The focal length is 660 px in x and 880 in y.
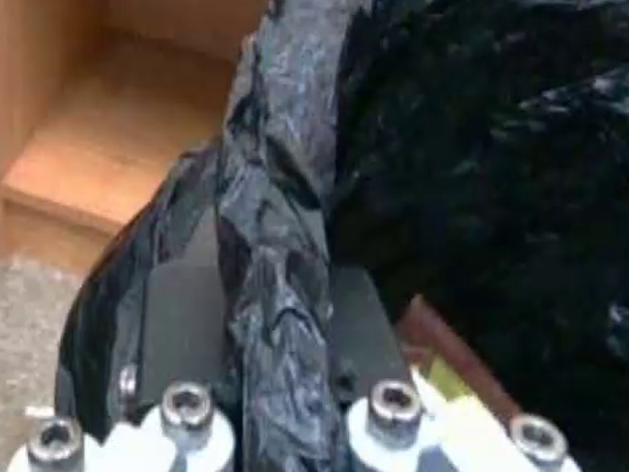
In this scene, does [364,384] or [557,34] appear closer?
[364,384]

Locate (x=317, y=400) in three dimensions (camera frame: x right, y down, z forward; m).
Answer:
(0.000, 0.017, 0.094)

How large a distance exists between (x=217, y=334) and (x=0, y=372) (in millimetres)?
483

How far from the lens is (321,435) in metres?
0.091

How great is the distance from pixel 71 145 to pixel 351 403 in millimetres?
584

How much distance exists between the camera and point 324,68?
12.6 centimetres

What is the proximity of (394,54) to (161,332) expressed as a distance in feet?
0.300

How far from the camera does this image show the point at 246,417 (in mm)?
93

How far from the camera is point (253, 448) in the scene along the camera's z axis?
0.090 metres

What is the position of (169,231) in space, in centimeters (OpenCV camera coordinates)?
(-2.9, -0.1, 12.8)

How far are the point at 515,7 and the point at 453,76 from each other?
0.063 ft

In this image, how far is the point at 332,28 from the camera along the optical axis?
0.131 m

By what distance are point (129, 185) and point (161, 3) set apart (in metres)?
0.267

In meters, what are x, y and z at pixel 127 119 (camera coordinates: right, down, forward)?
(-0.200, -0.094, 0.681)

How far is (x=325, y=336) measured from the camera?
0.335 ft

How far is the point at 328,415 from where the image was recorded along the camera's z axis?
0.094 m

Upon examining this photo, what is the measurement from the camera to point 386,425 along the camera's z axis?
3.62 inches

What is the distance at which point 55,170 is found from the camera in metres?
0.592
